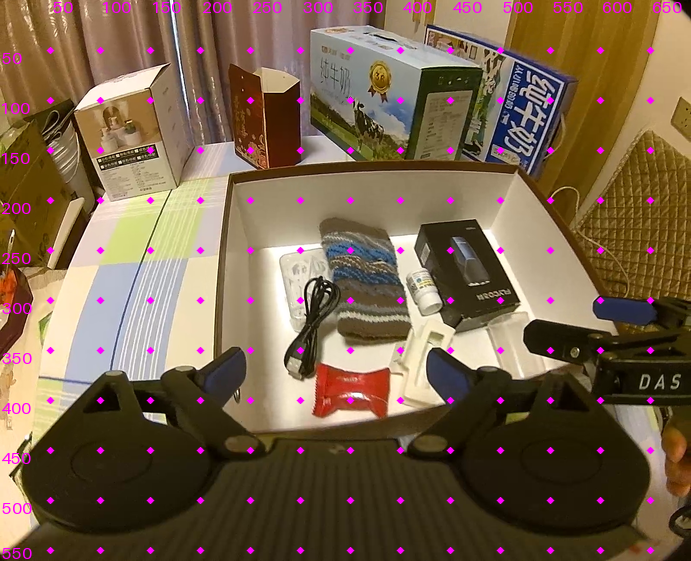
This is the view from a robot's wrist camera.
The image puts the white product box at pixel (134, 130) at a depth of 35.3 cm.
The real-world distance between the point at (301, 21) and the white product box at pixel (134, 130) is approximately 95.9 cm.
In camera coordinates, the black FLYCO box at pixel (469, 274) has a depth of 32.1 cm.
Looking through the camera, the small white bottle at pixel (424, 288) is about 33.2 cm away.
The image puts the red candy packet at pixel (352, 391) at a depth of 27.1 cm.
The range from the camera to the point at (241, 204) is 32.5 cm.
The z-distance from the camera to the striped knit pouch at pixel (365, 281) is 32.2 cm.
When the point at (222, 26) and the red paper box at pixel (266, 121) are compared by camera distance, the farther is the point at (222, 26).
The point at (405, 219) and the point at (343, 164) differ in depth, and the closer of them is the point at (343, 164).
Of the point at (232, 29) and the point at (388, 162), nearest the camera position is the point at (388, 162).
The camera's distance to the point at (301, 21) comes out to 93.2 cm.
